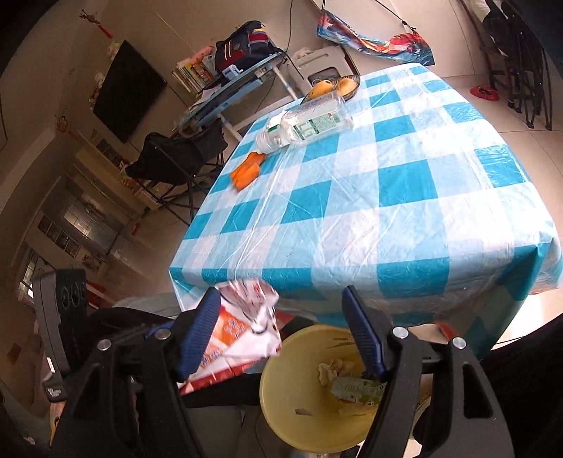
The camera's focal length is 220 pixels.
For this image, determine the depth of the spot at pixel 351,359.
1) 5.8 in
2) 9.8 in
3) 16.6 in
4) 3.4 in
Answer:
3
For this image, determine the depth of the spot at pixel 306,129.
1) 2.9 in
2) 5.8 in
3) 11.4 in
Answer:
3
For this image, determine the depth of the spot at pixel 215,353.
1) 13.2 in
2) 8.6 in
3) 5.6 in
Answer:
3
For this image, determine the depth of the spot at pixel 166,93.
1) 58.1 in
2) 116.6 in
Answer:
1
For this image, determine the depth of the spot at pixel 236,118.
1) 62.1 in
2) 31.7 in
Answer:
1
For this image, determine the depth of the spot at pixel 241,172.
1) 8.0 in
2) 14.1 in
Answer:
2
